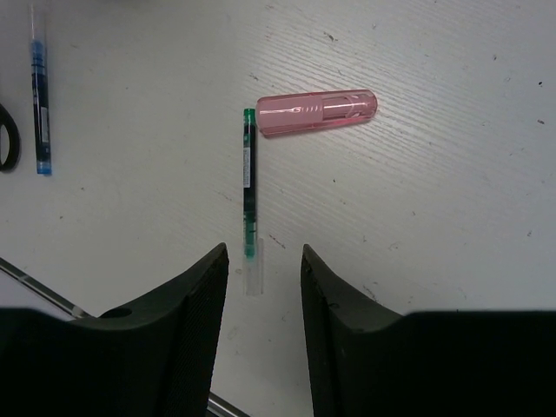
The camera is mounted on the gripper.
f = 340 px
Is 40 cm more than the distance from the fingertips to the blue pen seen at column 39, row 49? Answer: yes
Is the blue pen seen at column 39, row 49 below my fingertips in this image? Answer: No.
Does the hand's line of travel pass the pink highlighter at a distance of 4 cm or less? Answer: yes
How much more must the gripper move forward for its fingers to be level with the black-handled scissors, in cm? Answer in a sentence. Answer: The approach-axis offset between the TCP and the black-handled scissors is 17.2 cm.
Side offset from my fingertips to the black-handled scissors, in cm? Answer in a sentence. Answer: The left-right offset of the black-handled scissors with respect to the end effector is 23.9 cm to the left.
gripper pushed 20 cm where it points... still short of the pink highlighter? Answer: no
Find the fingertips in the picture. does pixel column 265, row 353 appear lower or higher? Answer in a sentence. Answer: In the picture, pixel column 265, row 353 appears lower than the fingertips.
